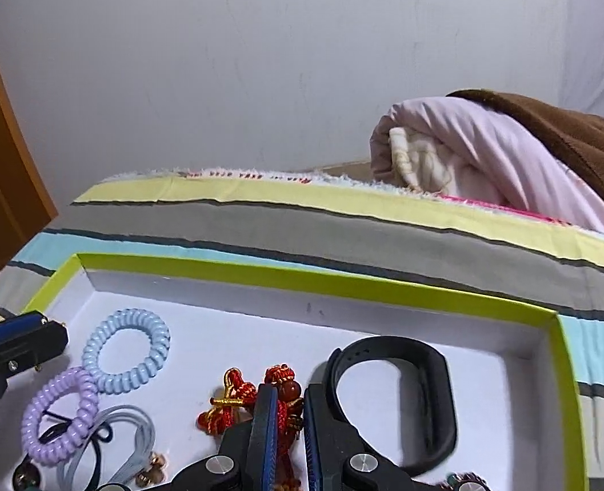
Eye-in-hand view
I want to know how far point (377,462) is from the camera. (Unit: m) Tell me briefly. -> From the lens, point (377,462) is about 0.068 m away.
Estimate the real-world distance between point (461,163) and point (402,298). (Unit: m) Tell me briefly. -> As the crow flies, point (461,163) to point (402,298) is 0.369 m.
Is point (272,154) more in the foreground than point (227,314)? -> No
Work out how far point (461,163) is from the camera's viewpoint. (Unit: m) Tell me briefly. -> The camera depth at point (461,163) is 0.445 m.
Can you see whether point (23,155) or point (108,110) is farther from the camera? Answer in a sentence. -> Given point (23,155) and point (108,110), the farther one from the lens is point (108,110).
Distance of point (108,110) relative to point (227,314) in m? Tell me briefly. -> The Euclidean distance from point (227,314) to point (108,110) measures 1.119 m.
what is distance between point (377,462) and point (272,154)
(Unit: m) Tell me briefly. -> As the crow flies, point (377,462) to point (272,154) is 1.210 m.
